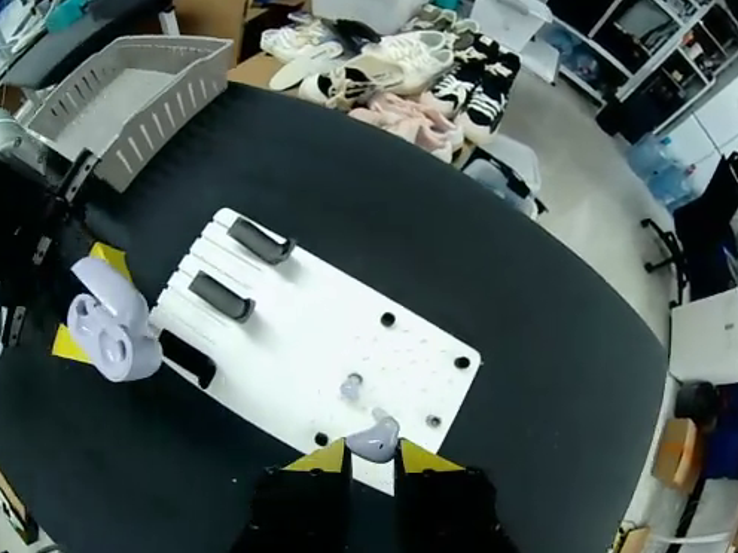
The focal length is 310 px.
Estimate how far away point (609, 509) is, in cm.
29.6
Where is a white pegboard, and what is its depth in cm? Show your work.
Pixel: (316, 332)
Edge pixels: (266, 430), (353, 278)
Apparent span = sqrt((353 - 266)^2 + (430 - 278)^2) = 175 px
True span ≈ 15.7 cm
Distance = focal length * true span / apparent span = 310 * 15.7 / 175 = 27.8 cm
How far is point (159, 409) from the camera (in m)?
0.239
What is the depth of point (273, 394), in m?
0.254
